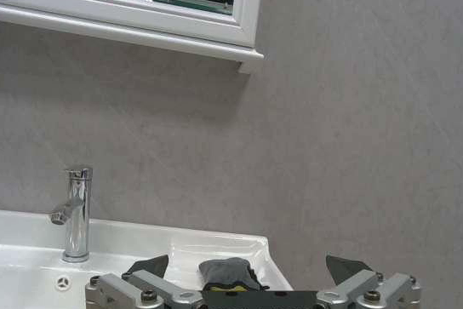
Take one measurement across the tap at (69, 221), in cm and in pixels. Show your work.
Physical span ≈ 19.1 cm
Endpoints: (68, 261), (72, 167)
Span in the image = √((72 − 68)² + (261 − 167)²) = 94 px
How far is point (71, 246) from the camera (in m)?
0.66
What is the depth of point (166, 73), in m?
0.72
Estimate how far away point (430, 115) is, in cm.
80.6
